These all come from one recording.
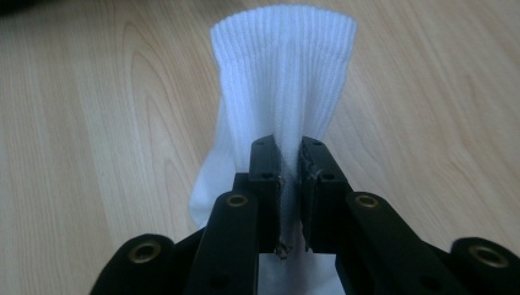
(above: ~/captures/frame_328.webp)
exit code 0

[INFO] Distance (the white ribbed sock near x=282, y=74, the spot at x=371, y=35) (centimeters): 13.9
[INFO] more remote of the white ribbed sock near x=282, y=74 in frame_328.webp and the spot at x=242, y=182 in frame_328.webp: white ribbed sock near x=282, y=74 in frame_328.webp
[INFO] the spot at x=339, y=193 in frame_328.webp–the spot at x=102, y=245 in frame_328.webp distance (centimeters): 15.6
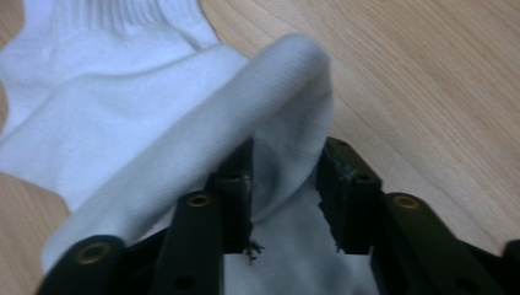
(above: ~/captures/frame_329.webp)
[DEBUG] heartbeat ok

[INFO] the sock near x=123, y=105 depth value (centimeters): 9.4
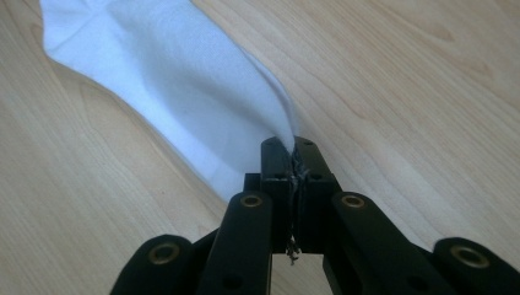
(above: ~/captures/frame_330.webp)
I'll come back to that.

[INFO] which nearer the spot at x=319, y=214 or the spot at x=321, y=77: spot at x=319, y=214
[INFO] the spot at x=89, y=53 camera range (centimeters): 18.2
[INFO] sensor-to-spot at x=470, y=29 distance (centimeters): 20.0
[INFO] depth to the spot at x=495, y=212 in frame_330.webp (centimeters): 17.5
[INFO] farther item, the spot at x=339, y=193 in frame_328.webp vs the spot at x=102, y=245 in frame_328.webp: spot at x=102, y=245 in frame_328.webp
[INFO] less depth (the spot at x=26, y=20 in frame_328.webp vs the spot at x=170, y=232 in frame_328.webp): spot at x=170, y=232 in frame_328.webp
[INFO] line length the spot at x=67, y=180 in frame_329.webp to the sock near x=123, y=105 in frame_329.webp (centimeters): 3.2
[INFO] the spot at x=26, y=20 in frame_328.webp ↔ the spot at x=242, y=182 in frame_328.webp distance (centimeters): 24.3
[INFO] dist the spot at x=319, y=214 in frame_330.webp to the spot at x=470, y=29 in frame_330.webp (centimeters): 21.6
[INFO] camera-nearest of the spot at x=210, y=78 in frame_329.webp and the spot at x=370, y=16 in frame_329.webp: spot at x=210, y=78 in frame_329.webp
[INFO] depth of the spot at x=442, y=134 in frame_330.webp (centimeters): 18.4
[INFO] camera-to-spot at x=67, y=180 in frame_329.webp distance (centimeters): 9.2
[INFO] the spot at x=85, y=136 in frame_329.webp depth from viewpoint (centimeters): 9.3
